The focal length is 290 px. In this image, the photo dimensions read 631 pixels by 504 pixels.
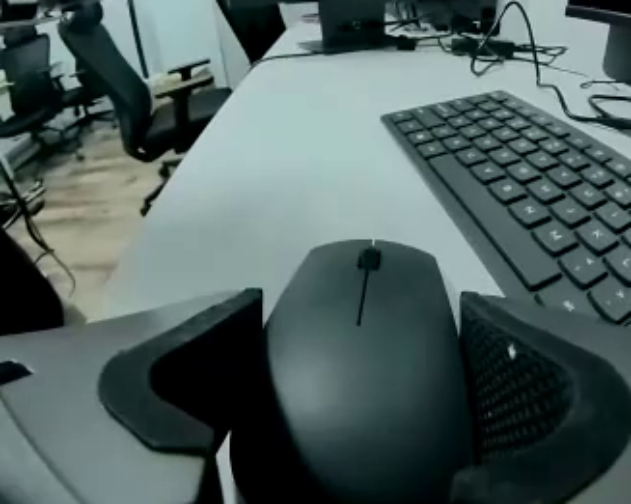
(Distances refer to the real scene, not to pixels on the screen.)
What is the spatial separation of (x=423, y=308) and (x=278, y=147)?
17.7 cm

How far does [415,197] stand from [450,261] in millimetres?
49

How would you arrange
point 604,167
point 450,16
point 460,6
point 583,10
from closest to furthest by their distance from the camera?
point 604,167 < point 583,10 < point 460,6 < point 450,16

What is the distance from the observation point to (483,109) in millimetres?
197

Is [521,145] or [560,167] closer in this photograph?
[560,167]

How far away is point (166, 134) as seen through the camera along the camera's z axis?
1.108 metres

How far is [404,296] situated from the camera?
0.099 meters

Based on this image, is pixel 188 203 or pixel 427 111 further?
pixel 427 111

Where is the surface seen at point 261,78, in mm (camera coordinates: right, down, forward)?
(-92, -265, 399)

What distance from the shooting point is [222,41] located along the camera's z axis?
92.21 inches

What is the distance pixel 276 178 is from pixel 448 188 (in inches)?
4.37

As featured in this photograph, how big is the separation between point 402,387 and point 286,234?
3.80 inches

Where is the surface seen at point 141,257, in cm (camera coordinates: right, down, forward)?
(-9.5, 0.8, 15.5)

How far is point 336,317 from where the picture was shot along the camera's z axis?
0.095m

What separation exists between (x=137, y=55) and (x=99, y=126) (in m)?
1.044

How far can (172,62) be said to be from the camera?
2.501 meters

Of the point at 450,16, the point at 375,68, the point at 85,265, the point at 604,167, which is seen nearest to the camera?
the point at 604,167

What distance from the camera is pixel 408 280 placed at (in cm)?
10.4

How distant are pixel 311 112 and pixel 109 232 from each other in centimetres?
179.6

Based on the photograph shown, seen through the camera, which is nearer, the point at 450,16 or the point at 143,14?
the point at 450,16

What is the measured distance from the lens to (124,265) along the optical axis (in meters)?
0.152

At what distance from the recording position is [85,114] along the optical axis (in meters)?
2.695

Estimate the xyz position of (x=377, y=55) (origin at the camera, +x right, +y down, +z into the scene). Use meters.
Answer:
(0.118, -0.377, 0.467)
